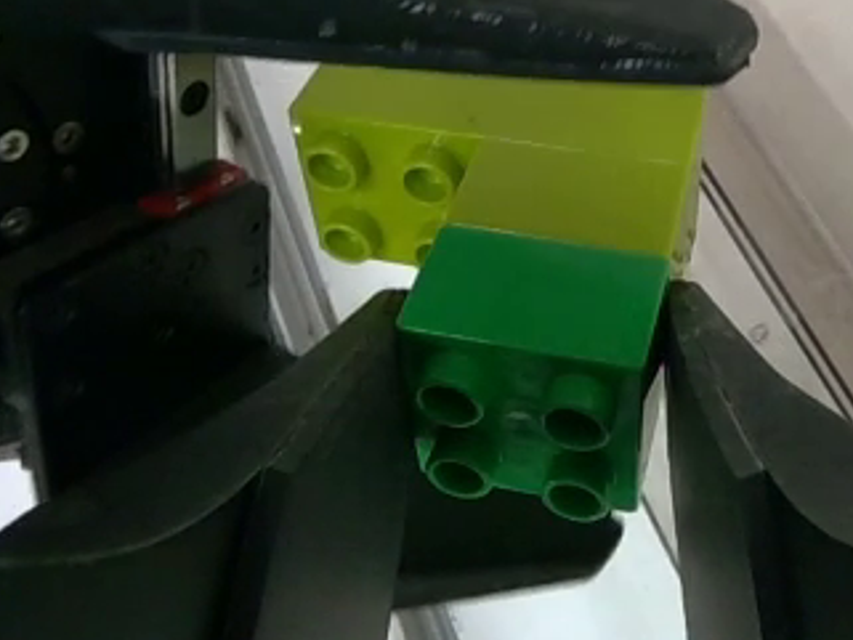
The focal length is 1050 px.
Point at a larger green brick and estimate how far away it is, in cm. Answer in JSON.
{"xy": [524, 330], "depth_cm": 12.6}
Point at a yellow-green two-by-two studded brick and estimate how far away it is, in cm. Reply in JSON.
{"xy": [577, 163], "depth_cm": 15.2}
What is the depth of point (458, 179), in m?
0.161
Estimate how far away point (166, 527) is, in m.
0.070
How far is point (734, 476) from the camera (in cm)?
8.1
